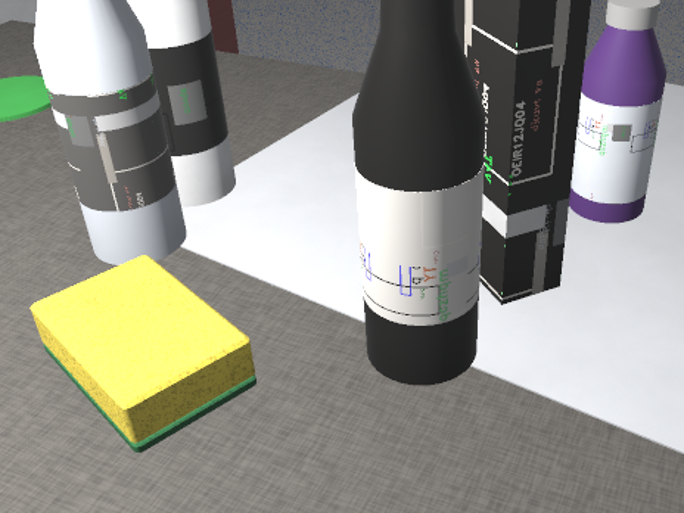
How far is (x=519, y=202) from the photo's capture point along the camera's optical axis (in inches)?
16.84

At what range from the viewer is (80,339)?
0.416 meters

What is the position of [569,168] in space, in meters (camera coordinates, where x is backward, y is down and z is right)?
(-0.429, -0.047, 0.123)

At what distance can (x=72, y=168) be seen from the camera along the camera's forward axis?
49.6 centimetres

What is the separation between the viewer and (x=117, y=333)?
0.418 m

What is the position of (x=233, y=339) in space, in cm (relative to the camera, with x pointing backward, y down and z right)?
(-40.8, 4.1, -5.3)

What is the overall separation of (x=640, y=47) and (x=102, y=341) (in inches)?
13.53

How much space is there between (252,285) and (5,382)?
144mm

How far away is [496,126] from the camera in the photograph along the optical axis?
0.415 meters

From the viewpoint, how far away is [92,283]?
45.6 cm

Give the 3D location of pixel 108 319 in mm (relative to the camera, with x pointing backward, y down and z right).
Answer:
(-429, 32, -120)

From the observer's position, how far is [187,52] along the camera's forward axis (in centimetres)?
52.2

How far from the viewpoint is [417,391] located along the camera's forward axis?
41.4cm

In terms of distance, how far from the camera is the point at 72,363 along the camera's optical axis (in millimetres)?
417

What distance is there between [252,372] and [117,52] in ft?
0.623
